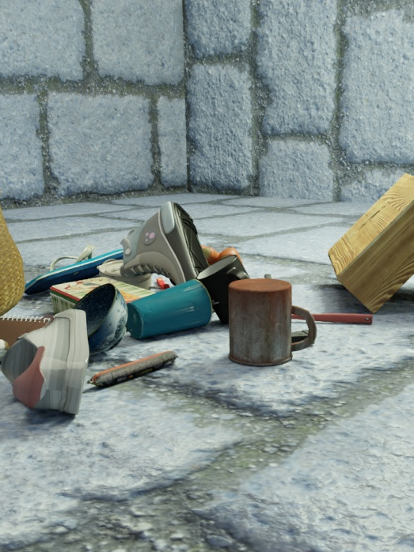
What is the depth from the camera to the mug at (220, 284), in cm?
116.8
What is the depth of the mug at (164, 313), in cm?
113.4
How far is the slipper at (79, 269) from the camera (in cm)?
150.6
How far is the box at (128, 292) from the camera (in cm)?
122.9
